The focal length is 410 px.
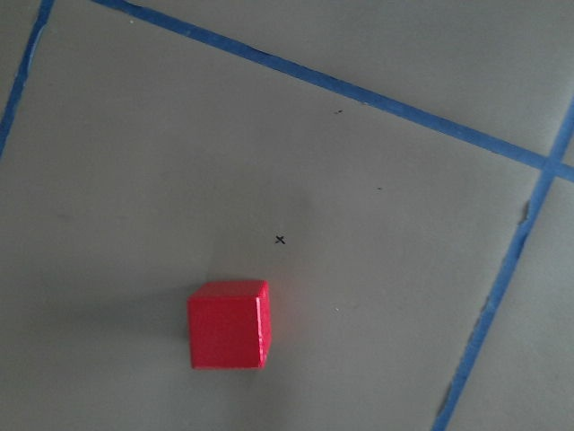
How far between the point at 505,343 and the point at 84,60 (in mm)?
391

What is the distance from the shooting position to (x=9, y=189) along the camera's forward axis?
33.0 centimetres

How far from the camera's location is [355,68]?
0.31 metres

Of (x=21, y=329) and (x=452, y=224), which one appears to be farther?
(x=21, y=329)

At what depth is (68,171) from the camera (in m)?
0.33

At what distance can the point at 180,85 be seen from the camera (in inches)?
12.53

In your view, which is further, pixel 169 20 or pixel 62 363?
pixel 62 363

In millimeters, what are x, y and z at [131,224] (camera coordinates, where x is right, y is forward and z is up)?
(-124, 327, -8)

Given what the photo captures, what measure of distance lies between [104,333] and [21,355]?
0.07m

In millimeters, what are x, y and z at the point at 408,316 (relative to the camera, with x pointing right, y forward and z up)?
(93, 320, -79)

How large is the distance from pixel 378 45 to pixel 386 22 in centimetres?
1.7

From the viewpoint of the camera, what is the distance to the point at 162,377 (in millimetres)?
335

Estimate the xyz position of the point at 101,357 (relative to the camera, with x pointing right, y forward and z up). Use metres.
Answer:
(-0.151, 0.336, -0.116)

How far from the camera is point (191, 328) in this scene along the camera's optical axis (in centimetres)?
27.9

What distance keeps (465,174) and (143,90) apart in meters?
0.25

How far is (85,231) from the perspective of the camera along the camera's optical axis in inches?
12.97

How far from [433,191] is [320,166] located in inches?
3.43

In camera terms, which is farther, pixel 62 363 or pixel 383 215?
pixel 62 363

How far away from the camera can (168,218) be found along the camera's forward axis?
32.5cm

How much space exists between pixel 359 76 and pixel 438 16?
71 mm

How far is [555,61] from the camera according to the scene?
0.30 m
